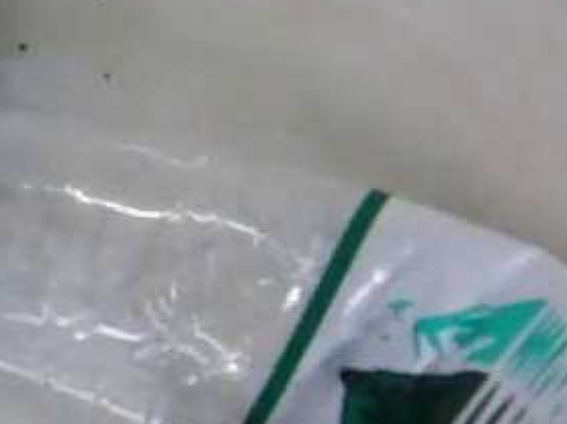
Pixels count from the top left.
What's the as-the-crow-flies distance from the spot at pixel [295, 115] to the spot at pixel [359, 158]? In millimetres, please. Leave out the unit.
10
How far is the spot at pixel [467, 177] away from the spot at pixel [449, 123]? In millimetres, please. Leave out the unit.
7
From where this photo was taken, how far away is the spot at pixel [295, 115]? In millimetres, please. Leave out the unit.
128
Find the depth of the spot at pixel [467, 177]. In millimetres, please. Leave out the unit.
119
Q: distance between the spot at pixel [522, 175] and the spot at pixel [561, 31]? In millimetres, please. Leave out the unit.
16
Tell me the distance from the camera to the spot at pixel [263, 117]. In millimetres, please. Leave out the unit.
130
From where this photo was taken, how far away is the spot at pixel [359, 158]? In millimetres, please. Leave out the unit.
125
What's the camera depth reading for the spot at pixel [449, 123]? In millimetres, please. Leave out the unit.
118
